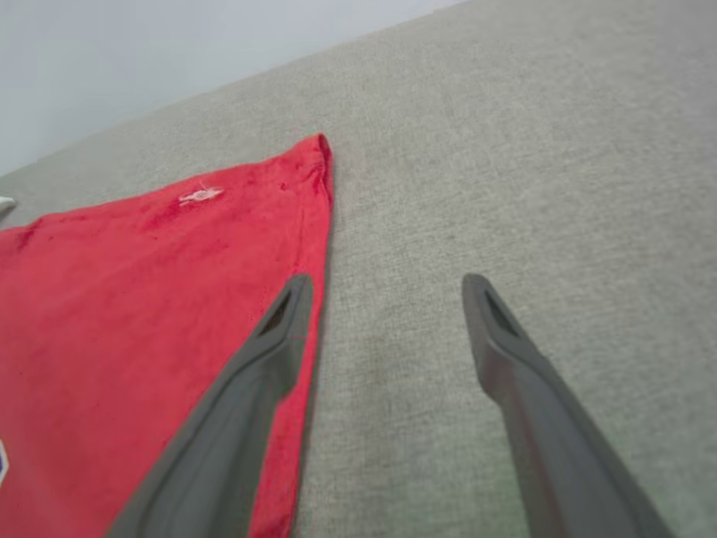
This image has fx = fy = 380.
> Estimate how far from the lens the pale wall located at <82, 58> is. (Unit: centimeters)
48.6
